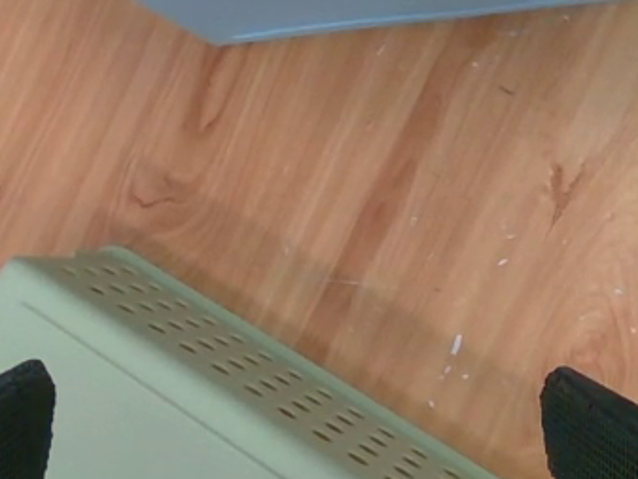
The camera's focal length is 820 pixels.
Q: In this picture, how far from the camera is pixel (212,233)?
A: Pixel (212,233) is at a depth of 14.5 in.
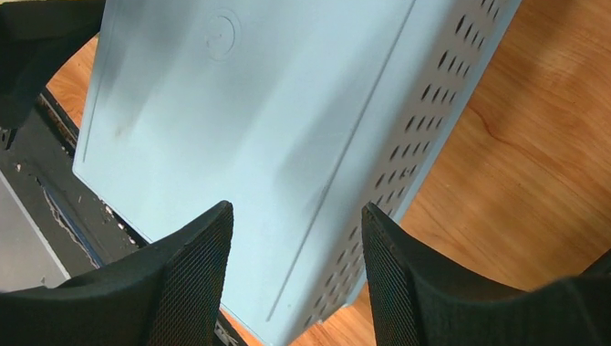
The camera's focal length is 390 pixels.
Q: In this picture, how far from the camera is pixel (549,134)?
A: Pixel (549,134) is at a depth of 7.7 in.
